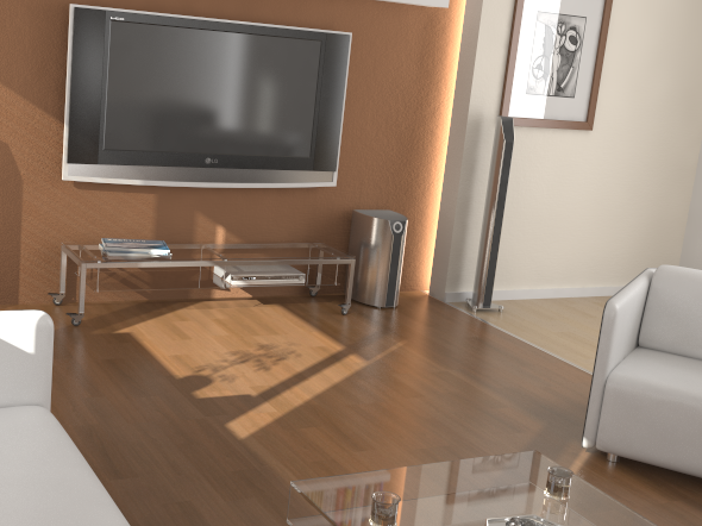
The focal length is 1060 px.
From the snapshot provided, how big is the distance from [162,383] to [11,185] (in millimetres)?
1501

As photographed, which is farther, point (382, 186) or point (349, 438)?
point (382, 186)

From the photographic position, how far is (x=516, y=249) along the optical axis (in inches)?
264

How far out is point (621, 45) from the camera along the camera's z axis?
22.1 ft

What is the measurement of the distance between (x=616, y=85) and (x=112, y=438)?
4.26 metres

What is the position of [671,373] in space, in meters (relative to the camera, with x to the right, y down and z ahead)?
(1.28, 0.44, 4.22)

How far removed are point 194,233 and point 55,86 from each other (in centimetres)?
111

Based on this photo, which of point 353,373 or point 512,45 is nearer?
point 353,373

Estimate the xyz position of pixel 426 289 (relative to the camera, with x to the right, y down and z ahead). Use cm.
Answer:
(48, 17, 676)

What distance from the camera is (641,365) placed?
4.28 meters

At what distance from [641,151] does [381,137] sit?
189cm

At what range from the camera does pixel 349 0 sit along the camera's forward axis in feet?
19.7

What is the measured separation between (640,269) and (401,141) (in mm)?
2064

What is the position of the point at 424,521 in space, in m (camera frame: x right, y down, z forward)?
(0.20, 0.70, 2.87)

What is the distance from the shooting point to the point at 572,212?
687 cm

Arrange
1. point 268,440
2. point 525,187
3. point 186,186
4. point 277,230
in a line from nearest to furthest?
1. point 268,440
2. point 186,186
3. point 277,230
4. point 525,187

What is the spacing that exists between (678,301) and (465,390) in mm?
1038

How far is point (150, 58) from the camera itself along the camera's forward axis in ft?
17.8

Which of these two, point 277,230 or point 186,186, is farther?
point 277,230

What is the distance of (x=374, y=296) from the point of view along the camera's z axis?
6198 millimetres

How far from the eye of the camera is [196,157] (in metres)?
5.68

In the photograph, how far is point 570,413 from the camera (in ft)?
15.6

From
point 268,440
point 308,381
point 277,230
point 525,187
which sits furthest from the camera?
point 525,187
